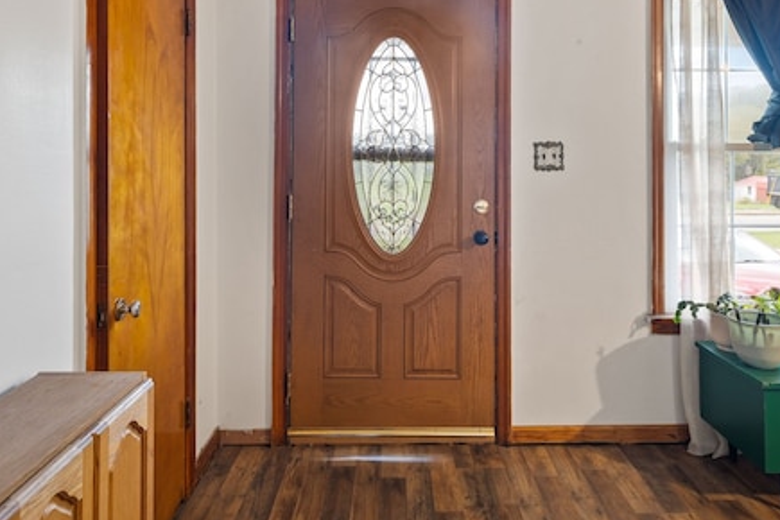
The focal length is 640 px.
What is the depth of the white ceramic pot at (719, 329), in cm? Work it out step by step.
Endpoints: (715, 312), (721, 348)
True span ~ 15.5 cm
Apparent span = sqrt((721 - 715)**2 + (348 - 312)**2) = 36 px
Distance from the camera = focal length * true span / apparent span = 640 * 15.5 / 36 = 275.6 cm
